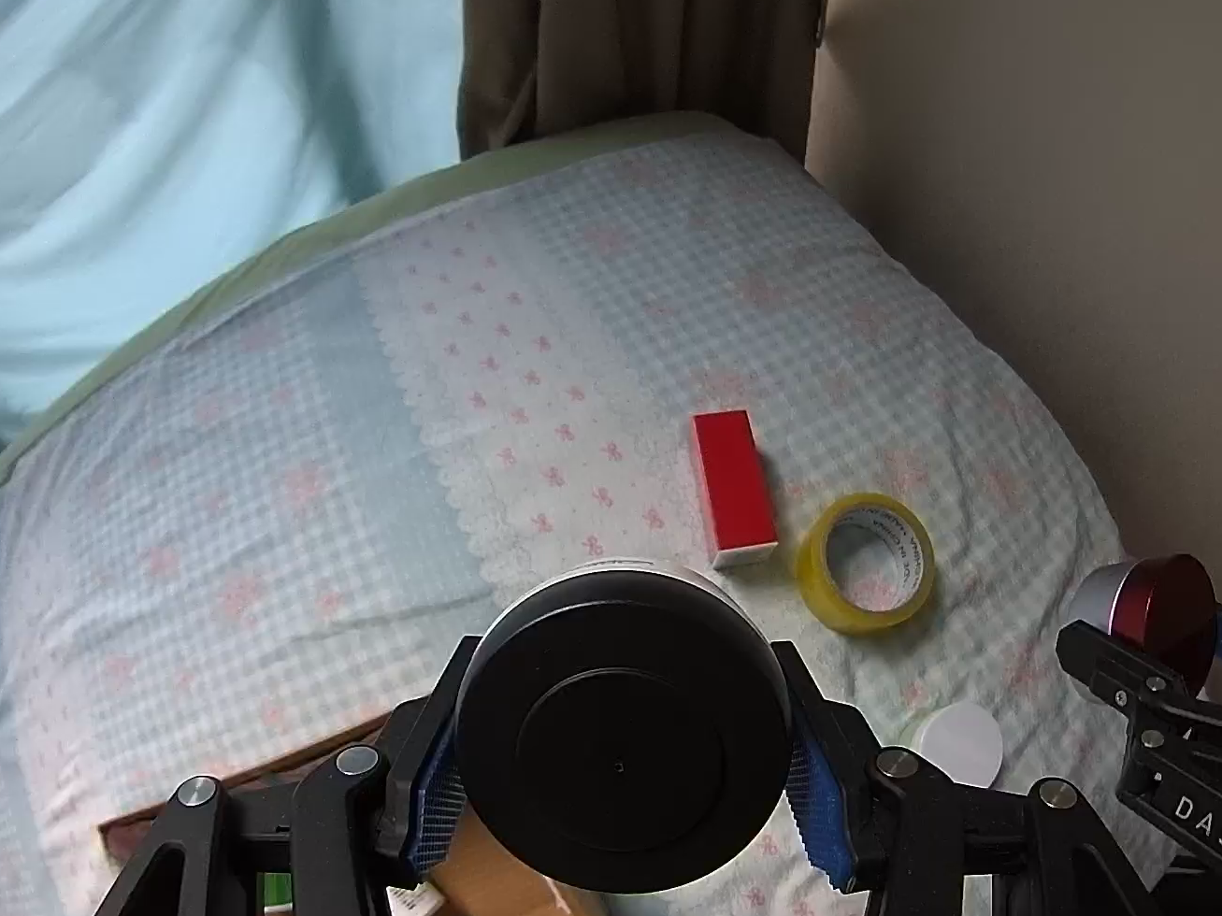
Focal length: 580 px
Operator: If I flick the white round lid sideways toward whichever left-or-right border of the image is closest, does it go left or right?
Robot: Right.
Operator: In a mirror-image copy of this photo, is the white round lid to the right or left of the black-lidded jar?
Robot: Left.
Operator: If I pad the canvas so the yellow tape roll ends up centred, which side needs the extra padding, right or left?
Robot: Right.
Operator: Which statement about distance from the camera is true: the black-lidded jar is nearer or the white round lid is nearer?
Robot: The black-lidded jar is nearer.
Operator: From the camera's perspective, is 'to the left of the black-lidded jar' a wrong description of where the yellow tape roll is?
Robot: Yes.
